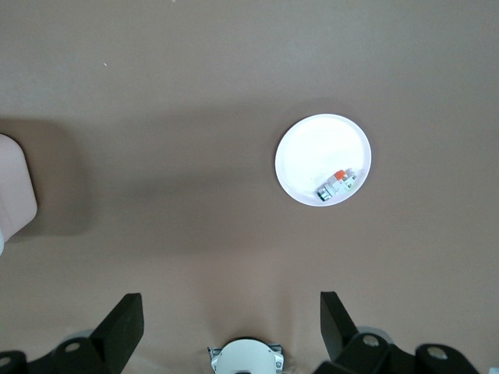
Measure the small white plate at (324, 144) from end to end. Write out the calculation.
True span ≈ 18.4 cm
Endpoints: (275, 160), (370, 160)
Apparent span = 370 - 275 = 95 px
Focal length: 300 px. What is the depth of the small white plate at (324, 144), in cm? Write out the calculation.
Depth = focal length * true span / apparent span = 300 * 18.4 / 95 = 58.1 cm
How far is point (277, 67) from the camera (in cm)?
54.1
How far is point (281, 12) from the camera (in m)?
0.509
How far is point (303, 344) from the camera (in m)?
0.769
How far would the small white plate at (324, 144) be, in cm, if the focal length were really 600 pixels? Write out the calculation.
Depth = focal length * true span / apparent span = 600 * 18.4 / 95 = 116.2 cm
